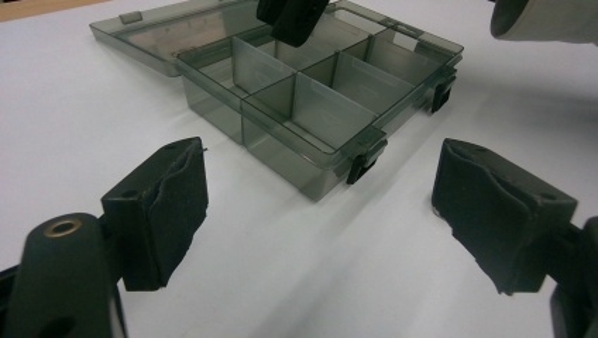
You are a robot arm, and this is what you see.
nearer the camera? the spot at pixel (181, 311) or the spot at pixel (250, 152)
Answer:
the spot at pixel (181, 311)
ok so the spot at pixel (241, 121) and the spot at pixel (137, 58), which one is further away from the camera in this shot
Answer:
the spot at pixel (137, 58)
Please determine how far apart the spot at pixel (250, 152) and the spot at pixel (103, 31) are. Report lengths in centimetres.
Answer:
about 19.1 cm
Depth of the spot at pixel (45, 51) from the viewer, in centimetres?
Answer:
about 26.0 cm
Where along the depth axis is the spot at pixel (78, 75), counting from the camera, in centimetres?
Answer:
about 24.3 cm
